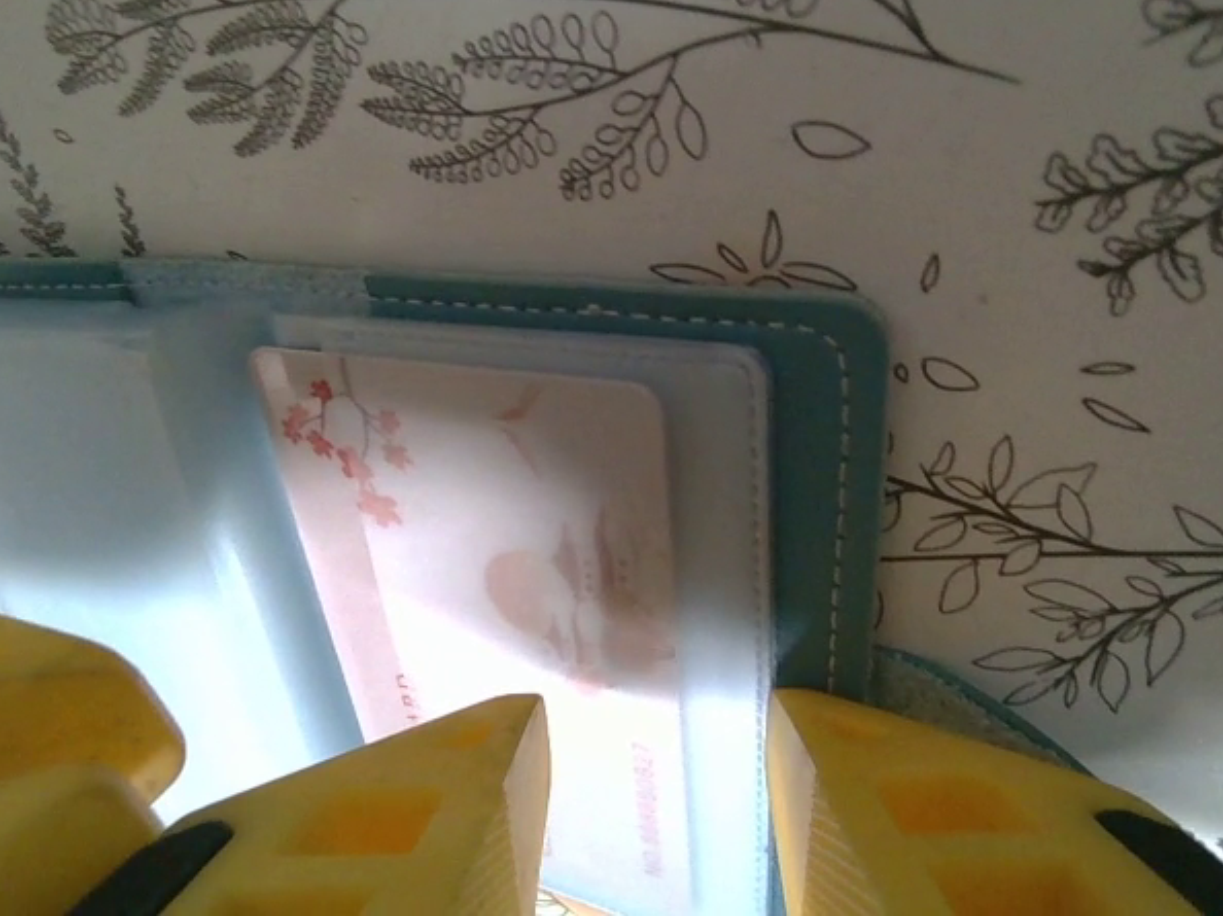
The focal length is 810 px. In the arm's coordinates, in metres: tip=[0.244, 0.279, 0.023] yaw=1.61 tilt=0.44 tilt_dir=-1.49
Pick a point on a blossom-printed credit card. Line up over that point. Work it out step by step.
Blossom-printed credit card: pixel (484, 509)
Going straight down, the gripper lands at: (677, 694)
Error right in the picture: about -0.024 m
Error up in the picture: about 0.022 m
Picture right, in the arm's axes = (cos(yaw), sin(yaw)) = (cos(1.61), sin(1.61)) = (-0.039, 0.999)
Picture up, in the arm's axes = (-sin(yaw), cos(yaw)) = (-0.999, -0.039)
Move = error right * picture right + error up * picture up = -0.024 * (-0.039, 0.999) + 0.022 * (-0.999, -0.039) = (-0.021, -0.025) m
New position = tip + move = (0.244, 0.279) + (-0.021, -0.025) = (0.223, 0.254) m
Length of the move = sqrt((-0.021)^2 + (-0.025)^2) = 0.033 m
Lined up to begin with (within 0.02 m)? 0.033 >= 0.02, so no
